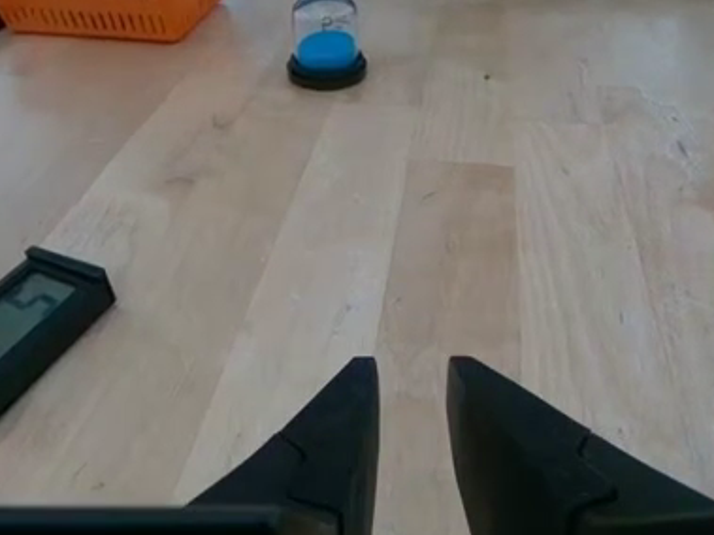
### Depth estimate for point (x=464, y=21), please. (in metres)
~0.410 meters.

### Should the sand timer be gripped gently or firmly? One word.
Gently

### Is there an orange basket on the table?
Yes, an orange basket is partly visible at the top left.

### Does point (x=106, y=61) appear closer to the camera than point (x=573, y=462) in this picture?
No.

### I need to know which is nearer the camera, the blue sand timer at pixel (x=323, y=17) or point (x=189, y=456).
Point (x=189, y=456).

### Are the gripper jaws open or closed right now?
Open, with nothing between them

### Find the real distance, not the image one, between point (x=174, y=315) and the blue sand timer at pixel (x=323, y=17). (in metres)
~0.201 meters.

